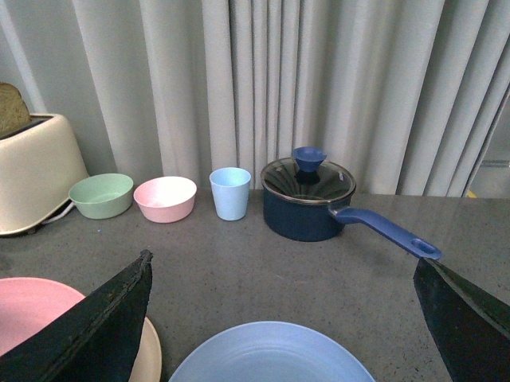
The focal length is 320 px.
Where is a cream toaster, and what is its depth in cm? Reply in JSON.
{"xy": [41, 161], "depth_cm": 56.8}
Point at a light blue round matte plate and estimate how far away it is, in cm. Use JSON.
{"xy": [264, 350], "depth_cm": 35.9}
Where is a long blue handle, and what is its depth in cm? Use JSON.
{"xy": [349, 215], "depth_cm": 48.9}
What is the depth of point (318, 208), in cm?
51.5
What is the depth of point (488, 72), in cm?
54.4
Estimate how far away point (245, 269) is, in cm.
49.3
